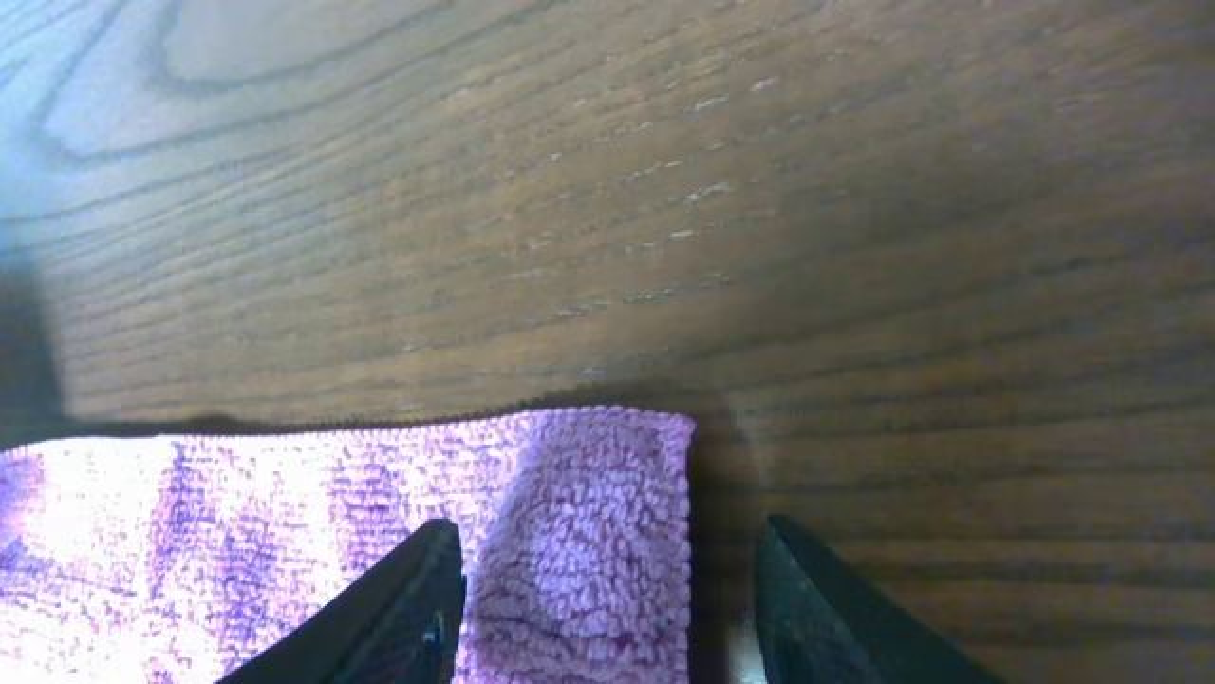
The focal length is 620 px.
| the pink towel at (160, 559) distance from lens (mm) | 168 |
